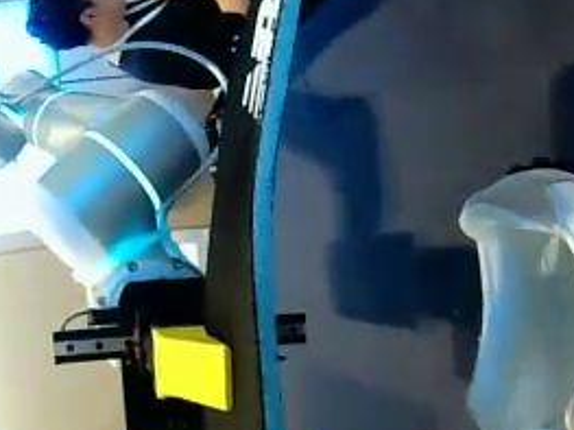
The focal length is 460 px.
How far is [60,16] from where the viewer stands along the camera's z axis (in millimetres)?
1033

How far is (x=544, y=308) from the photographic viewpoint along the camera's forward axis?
250 mm

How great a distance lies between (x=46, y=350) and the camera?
205.0 cm

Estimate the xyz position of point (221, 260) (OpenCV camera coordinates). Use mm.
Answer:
(-22, 15, 153)

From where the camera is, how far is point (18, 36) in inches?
57.39

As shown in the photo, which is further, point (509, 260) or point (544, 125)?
point (544, 125)

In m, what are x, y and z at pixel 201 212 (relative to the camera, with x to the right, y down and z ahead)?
(-0.417, -0.016, 2.268)

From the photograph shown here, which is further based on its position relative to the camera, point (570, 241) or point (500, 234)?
point (500, 234)

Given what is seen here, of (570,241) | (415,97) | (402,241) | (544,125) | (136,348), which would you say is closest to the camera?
(570,241)

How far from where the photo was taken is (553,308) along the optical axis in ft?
0.814

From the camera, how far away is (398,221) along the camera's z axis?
0.477 metres

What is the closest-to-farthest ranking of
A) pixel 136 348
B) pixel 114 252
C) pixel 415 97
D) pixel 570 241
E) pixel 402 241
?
pixel 570 241 < pixel 136 348 < pixel 114 252 < pixel 415 97 < pixel 402 241

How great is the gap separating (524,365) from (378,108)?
12.68 inches

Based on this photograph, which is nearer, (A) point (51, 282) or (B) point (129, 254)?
(B) point (129, 254)

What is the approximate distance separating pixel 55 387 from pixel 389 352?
2.181m

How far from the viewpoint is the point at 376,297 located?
519mm

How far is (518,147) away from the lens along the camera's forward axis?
322 mm

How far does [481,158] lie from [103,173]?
0.303 m

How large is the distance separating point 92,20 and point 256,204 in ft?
4.042

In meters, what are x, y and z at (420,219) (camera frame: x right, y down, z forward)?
(0.130, 0.000, 0.441)

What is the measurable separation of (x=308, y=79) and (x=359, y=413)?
0.460m

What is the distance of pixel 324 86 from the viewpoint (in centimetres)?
60.3

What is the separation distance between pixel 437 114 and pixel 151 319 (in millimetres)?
316
